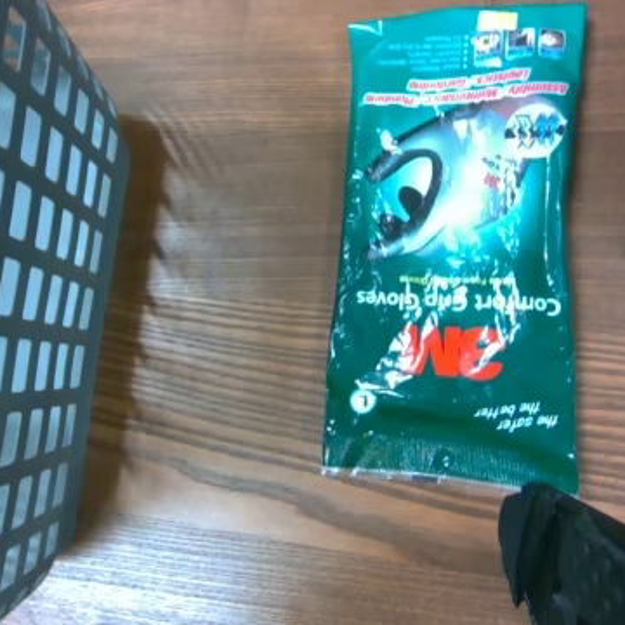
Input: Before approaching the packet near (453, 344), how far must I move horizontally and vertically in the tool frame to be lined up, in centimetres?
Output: Right by 12.3 centimetres; down by 8.9 centimetres
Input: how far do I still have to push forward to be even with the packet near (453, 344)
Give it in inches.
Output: 8.6 inches
